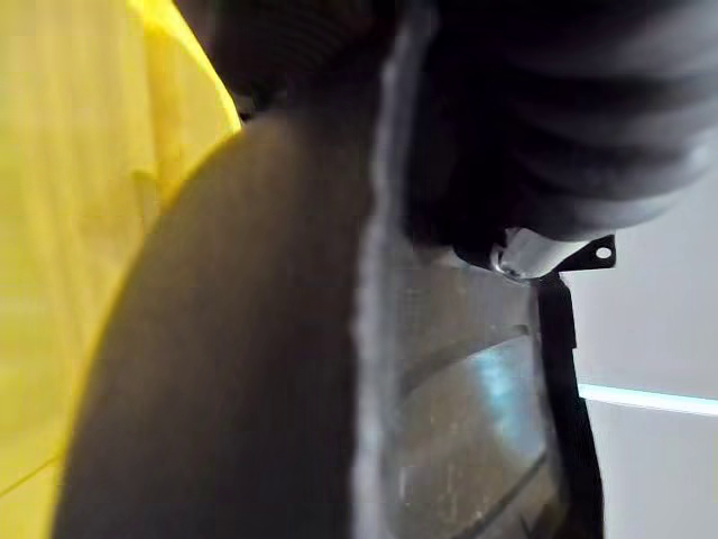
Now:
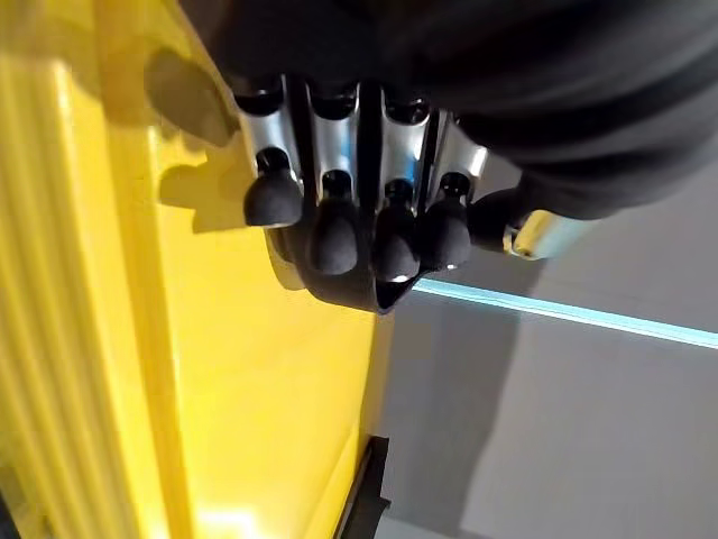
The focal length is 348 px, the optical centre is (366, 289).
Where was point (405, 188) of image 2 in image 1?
moved
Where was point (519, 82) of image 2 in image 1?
on the gripper
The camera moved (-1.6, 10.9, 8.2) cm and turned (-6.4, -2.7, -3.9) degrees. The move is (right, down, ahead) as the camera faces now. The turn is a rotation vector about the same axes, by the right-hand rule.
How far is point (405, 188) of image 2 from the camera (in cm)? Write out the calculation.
Match in image 1: it moved, so can't triangulate
Depth by eye ≈ 10.3 cm
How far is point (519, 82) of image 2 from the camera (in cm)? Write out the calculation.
Match in image 1: it moves with the camera, so can't triangulate
Depth by eye ≈ 5.2 cm
